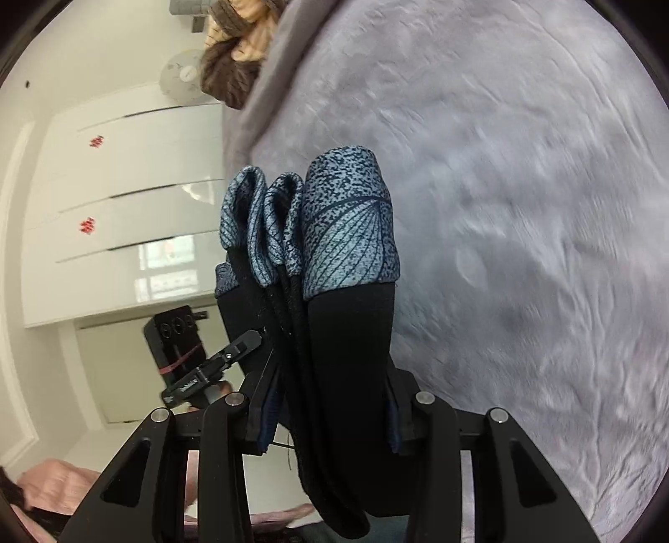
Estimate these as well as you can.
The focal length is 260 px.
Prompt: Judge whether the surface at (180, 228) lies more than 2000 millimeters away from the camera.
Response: no

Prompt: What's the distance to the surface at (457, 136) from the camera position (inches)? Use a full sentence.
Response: From where the picture was taken, the surface at (457, 136) is about 4.7 inches away.

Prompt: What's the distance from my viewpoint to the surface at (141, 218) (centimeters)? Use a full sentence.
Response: From where the picture was taken, the surface at (141, 218) is about 129.0 centimeters away.

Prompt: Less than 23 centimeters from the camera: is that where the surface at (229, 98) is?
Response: no

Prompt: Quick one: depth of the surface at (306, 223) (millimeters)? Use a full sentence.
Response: The distance between the lens and the surface at (306, 223) is 91 millimeters.

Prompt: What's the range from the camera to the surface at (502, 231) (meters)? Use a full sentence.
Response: The range from the camera to the surface at (502, 231) is 0.107 meters.

